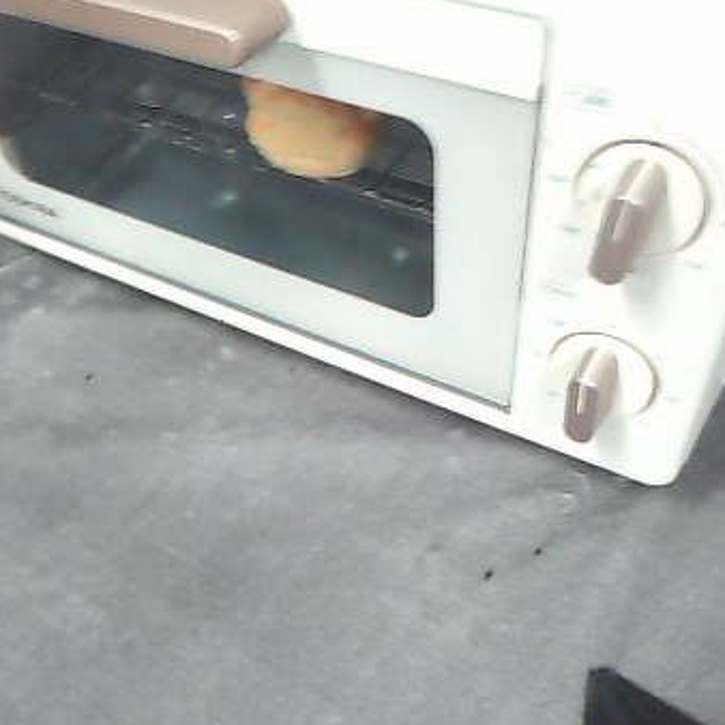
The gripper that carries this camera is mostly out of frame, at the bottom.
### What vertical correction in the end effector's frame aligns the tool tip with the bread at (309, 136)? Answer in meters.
It's 0.058 meters up in the gripper's frame.

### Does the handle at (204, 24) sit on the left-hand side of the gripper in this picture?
Yes.

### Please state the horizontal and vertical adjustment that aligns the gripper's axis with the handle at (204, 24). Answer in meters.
It's 0.020 meters left and 0.091 meters up.

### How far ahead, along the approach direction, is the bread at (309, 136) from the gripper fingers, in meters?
0.271 meters or so.

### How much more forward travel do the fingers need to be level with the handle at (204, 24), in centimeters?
Around 21.1 centimeters forward.

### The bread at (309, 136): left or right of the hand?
The answer is right.

